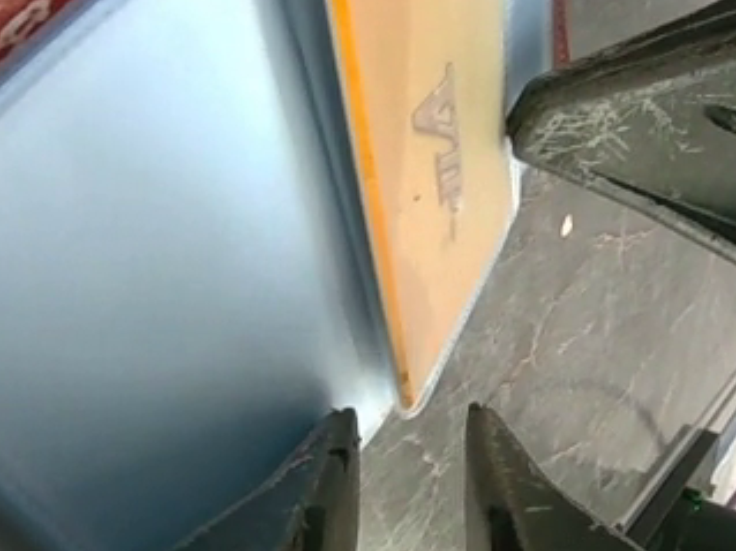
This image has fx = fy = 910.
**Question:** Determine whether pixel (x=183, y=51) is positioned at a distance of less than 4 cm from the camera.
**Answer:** no

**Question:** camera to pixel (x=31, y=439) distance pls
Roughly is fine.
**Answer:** Approximately 0.09 m.

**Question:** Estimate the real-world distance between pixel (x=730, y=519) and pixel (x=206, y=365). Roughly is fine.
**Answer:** approx 0.40 m

